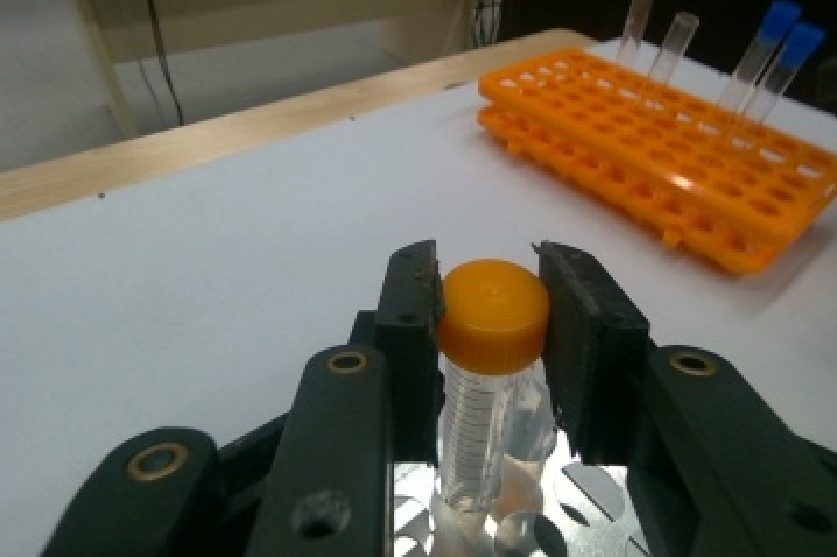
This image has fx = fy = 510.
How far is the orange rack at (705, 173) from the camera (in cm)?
33.9
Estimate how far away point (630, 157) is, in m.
0.324
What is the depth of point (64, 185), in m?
0.381
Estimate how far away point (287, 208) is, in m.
0.343
